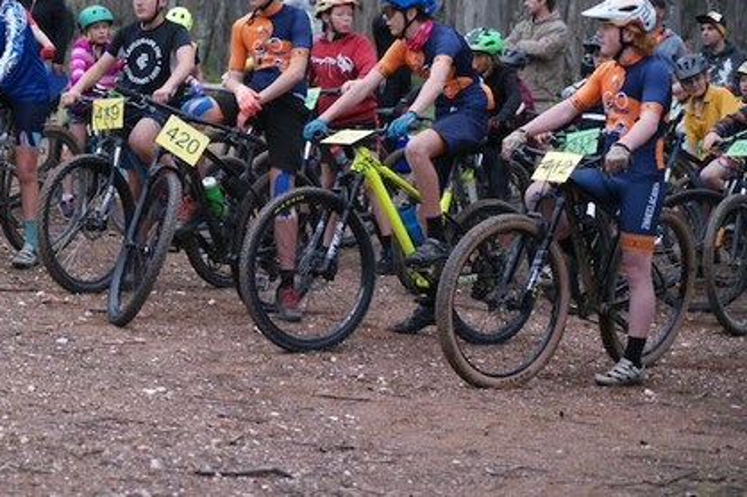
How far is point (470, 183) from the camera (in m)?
14.163
